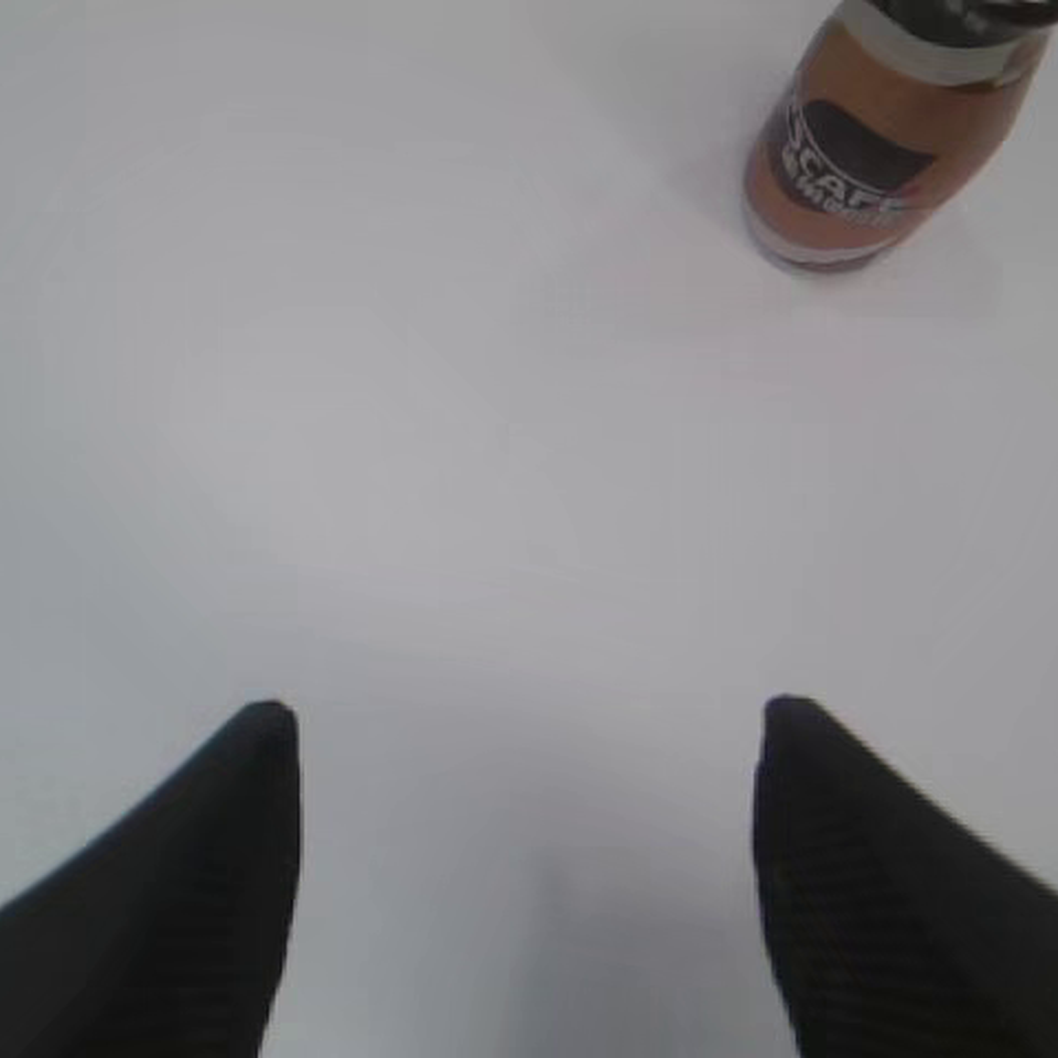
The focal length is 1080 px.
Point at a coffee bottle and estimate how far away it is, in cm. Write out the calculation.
Pixel: (889, 137)
Edges: (804, 55), (986, 163)
Size in the image = √((986 − 804)² + (163 − 55)²) = 212 px
Actual size ≈ 5.3 cm
Depth = focal length × actual size ÷ size in the image = 1080 × 5.3 ÷ 212 = 27.0 cm
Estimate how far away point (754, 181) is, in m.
0.332
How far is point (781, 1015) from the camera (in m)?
0.320
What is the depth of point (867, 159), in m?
0.275
